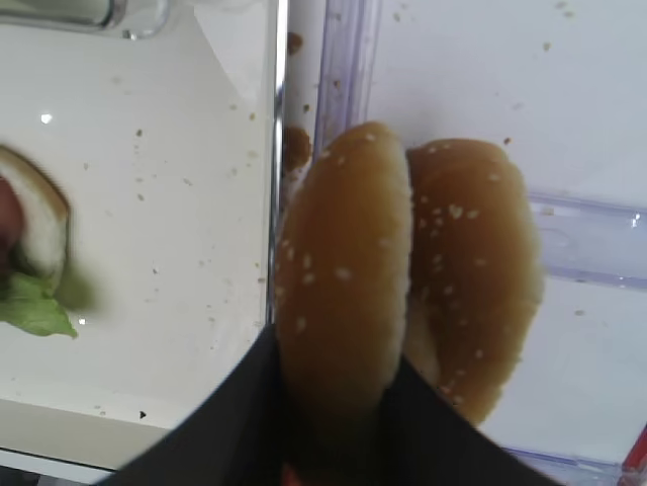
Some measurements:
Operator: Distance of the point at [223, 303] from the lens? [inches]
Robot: 9.2 in
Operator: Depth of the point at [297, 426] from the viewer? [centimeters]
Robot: 7.6 cm
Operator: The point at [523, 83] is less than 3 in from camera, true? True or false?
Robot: False
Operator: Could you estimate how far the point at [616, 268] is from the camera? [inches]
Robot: 7.9 in
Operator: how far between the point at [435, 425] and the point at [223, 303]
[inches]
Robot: 6.8 in
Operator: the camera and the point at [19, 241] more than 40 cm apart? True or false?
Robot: False
